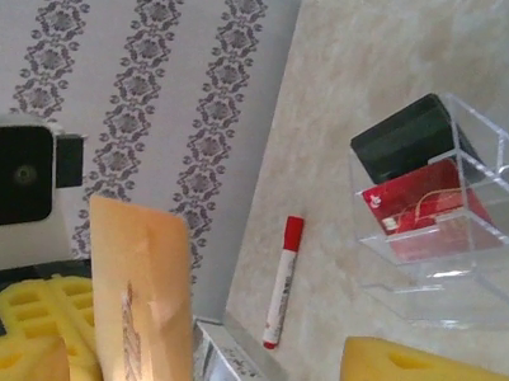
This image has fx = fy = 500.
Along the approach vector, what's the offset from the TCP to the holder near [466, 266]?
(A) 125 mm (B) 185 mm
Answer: (B)
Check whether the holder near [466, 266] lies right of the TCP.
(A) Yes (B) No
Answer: (A)
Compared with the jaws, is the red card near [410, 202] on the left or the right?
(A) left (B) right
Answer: (B)
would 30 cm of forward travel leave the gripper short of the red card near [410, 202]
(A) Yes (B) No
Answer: (B)
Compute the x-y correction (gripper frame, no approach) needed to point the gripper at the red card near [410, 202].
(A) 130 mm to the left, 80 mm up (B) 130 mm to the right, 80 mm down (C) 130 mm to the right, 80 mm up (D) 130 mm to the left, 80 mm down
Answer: (B)
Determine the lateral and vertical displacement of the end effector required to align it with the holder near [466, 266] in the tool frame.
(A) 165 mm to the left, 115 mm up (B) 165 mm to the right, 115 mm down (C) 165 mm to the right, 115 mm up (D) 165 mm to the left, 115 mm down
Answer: (B)
